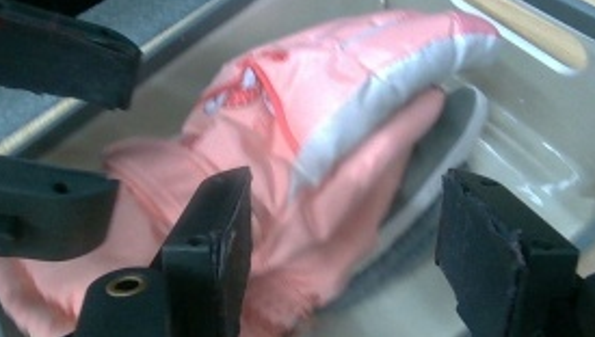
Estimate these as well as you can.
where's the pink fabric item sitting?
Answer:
It's inside a light-coloured bin or tray.
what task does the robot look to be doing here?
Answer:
Probably picking items from a bin
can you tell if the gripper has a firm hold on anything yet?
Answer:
No clear grip is visible; the black fingers are open around a pink fabric item, and contact is hard to judge.
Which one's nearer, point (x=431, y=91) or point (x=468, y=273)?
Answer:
Point (x=468, y=273)
